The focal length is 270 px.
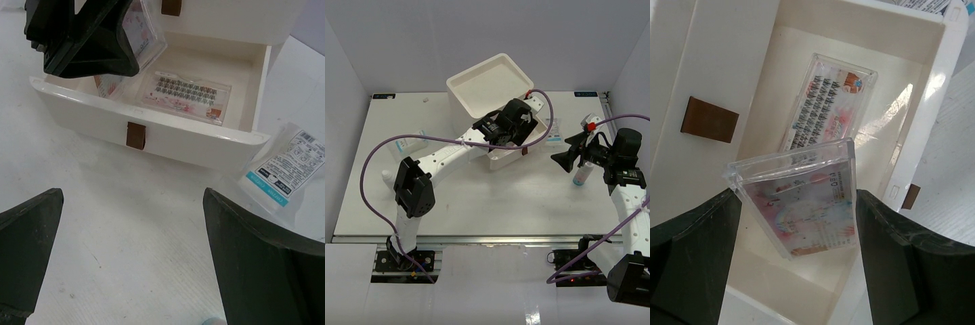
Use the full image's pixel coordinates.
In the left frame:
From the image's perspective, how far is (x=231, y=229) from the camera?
10.7cm

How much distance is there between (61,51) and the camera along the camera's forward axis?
0.175 meters

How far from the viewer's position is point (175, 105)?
355 mm

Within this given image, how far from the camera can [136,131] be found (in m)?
0.289

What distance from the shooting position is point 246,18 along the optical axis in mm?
291

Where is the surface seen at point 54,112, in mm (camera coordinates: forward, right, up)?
(318, -133, 62)

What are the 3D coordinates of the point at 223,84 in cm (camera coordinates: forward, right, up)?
(36.7, 8.2, 10.6)

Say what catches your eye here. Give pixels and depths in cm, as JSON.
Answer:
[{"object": "packet", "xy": [289, 169], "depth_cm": 35.6}]

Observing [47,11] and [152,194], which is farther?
[152,194]

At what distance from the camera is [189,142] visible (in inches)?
11.39

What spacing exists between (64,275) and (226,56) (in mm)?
367

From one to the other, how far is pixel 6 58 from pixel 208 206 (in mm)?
543

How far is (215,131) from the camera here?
26.8cm

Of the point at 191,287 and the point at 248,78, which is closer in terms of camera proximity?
the point at 191,287

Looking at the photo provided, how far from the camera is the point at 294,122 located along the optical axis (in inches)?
17.79

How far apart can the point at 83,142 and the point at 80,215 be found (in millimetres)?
123

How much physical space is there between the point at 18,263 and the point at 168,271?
0.902ft
